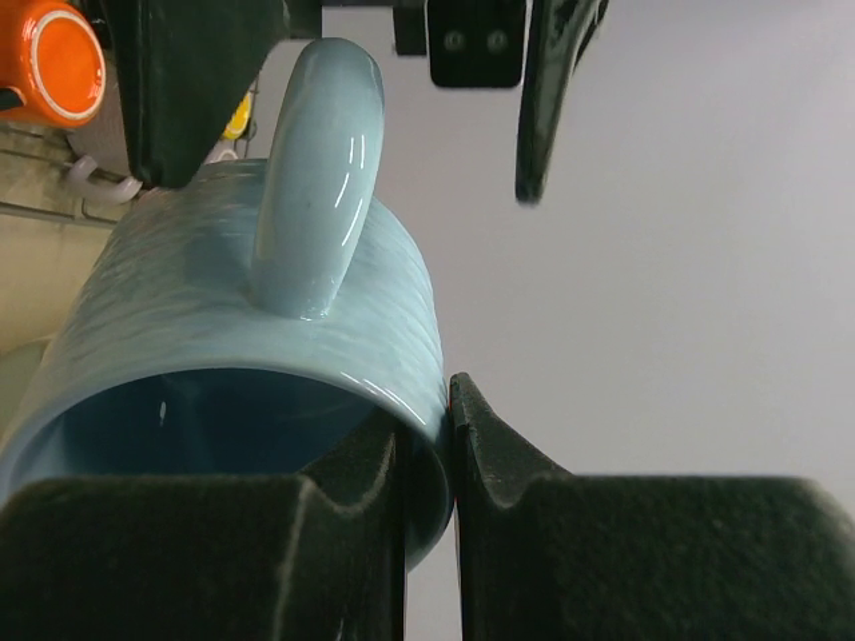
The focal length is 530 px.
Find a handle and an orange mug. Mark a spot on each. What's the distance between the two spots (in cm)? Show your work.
Handle: pixel (327, 139), depth: about 8.2 cm
Orange mug: pixel (51, 59), depth: about 34.9 cm
Difference across the image: about 28.5 cm
Depth difference = 34.9 - 8.2 = 26.7 cm
Total distance = sqrt(difference across the image^2 + depth difference^2) = sqrt(28.5^2 + 26.7^2) = 39.1 cm
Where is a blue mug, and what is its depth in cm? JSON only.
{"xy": [250, 314], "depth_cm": 9.2}
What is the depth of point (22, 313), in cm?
47.2
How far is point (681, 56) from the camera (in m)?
0.727
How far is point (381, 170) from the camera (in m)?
0.707
